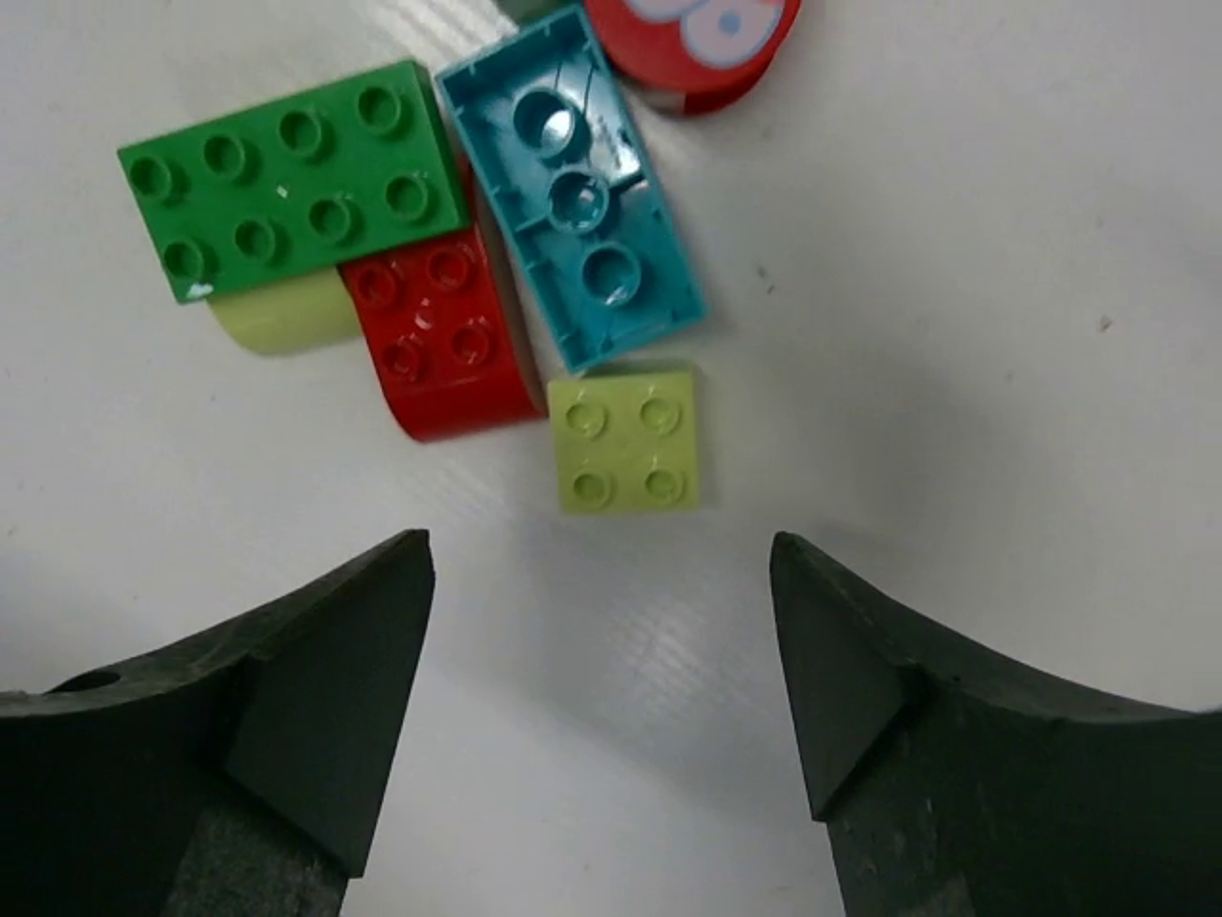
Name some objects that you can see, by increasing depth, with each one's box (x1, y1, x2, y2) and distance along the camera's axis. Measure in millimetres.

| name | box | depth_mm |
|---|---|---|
| red toy block | [584, 0, 802, 115] | 130 |
| green toy block | [118, 61, 470, 302] | 142 |
| blue toy block | [439, 6, 706, 371] | 147 |
| red toy block | [340, 181, 544, 441] | 159 |
| green toy block | [548, 371, 699, 514] | 165 |

